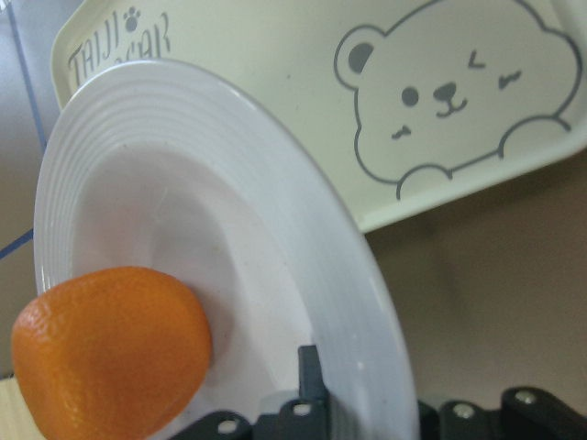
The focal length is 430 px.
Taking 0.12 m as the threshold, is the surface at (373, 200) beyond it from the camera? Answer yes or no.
Yes
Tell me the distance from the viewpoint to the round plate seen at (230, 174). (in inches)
~5.1 in
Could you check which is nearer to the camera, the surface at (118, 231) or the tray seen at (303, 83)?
The surface at (118, 231)
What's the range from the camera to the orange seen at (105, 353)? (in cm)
~14.8 cm
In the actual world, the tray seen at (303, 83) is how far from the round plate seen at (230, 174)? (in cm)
~15.6 cm
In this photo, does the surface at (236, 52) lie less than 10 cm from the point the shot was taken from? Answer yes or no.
No
